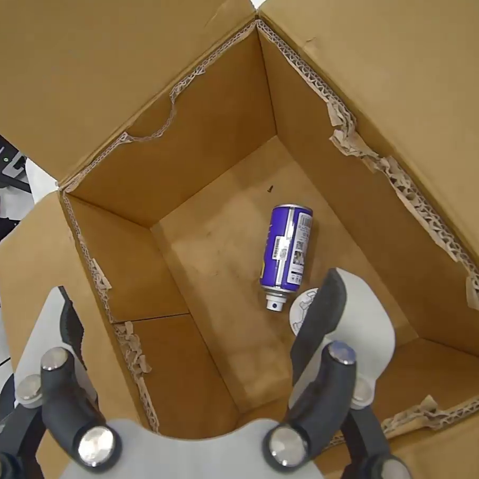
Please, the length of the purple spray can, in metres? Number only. 0.118
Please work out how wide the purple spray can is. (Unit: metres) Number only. 0.044
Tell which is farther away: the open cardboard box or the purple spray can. purple spray can
